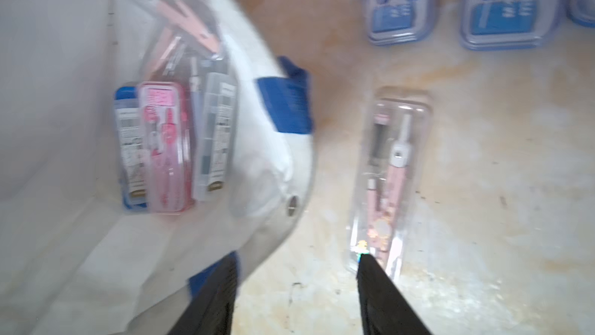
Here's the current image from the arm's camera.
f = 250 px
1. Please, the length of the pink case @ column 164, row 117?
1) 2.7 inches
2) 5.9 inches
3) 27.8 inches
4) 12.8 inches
2) 5.9 inches
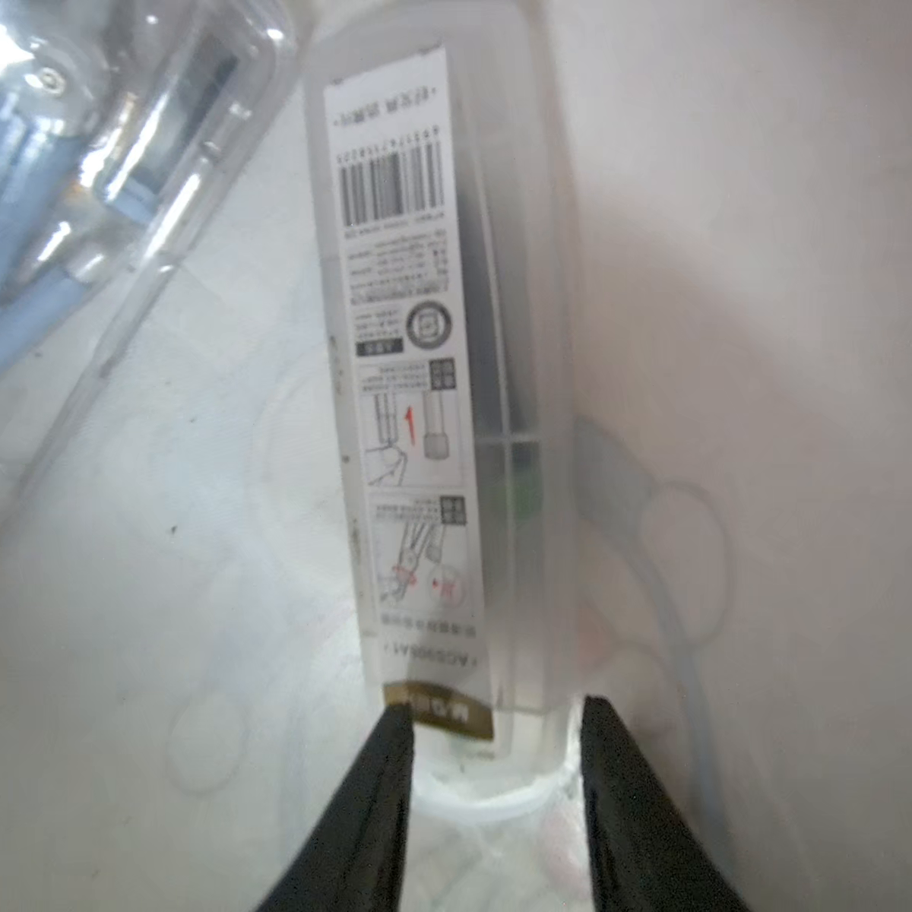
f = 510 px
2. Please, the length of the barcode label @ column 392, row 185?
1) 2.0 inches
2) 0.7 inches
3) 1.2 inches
2) 0.7 inches
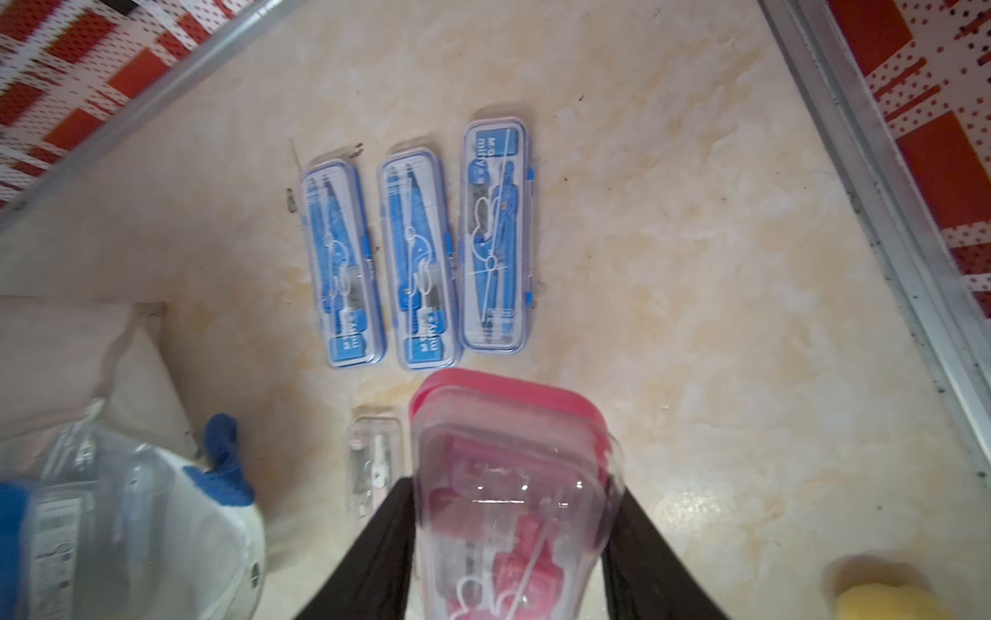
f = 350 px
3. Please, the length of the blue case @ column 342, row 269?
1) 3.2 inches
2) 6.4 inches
2) 6.4 inches
